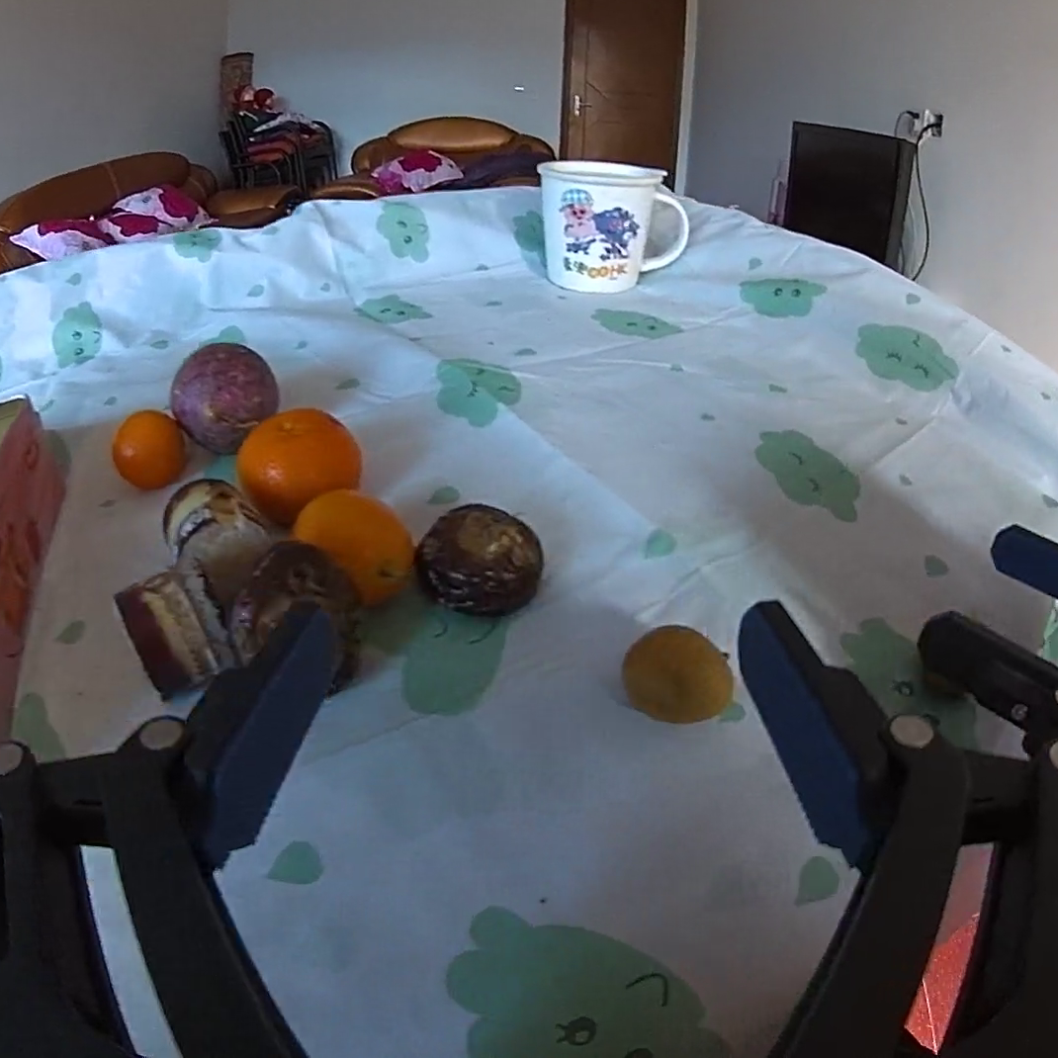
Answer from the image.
the dark mottled passion fruit seen at x=480, y=561 width, estimated:
1.5 in
measured depth of the purple passion fruit seen at x=222, y=396:
9.0 in
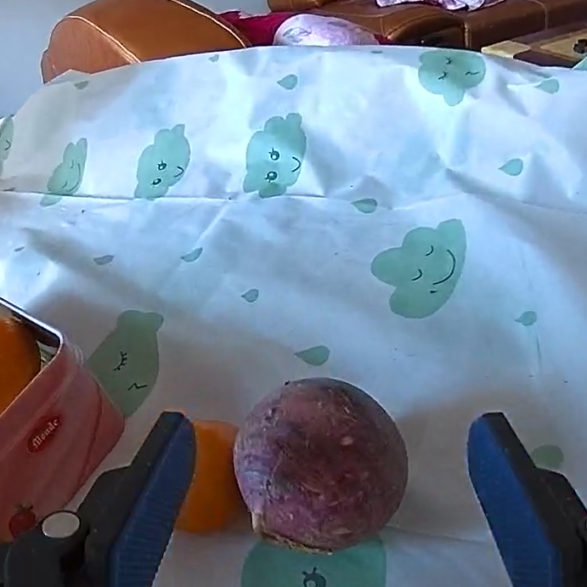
the round purple fruit seen at x=319, y=476 width, estimated:
1.9 in
measured depth of the round purple fruit seen at x=319, y=476:
5.0 in
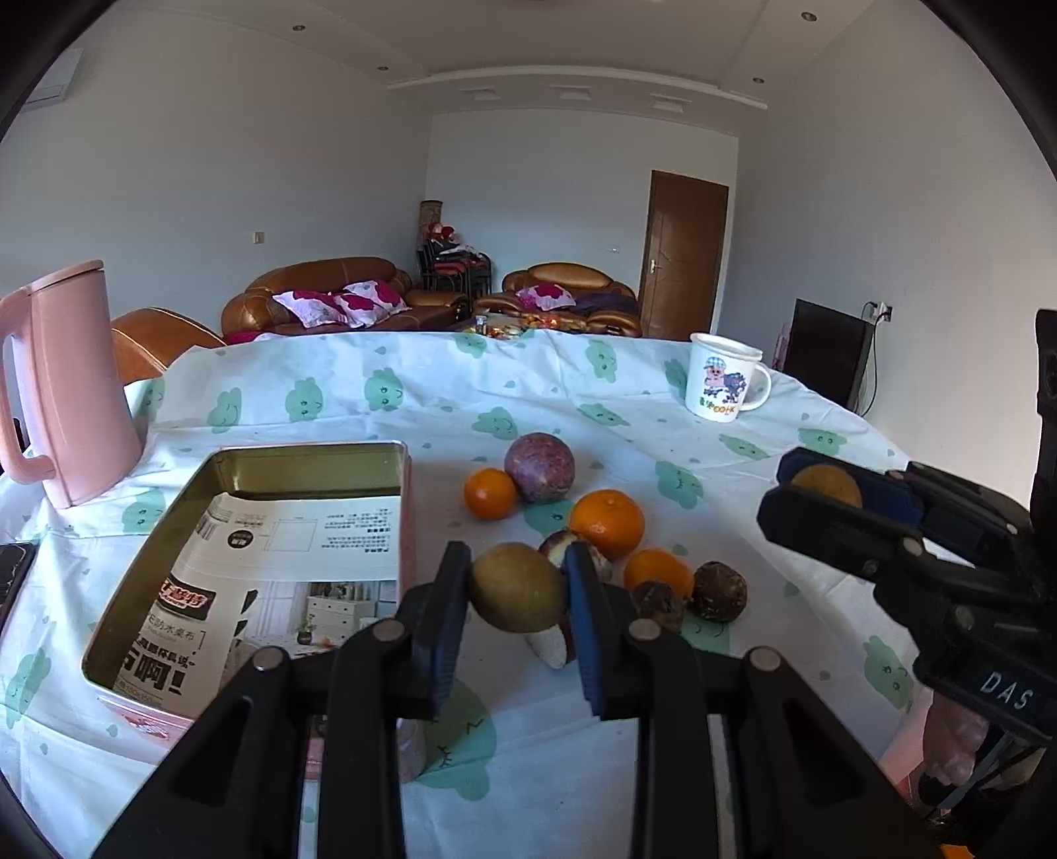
measured depth of the purple passion fruit seen at x=539, y=466:
10.6 in
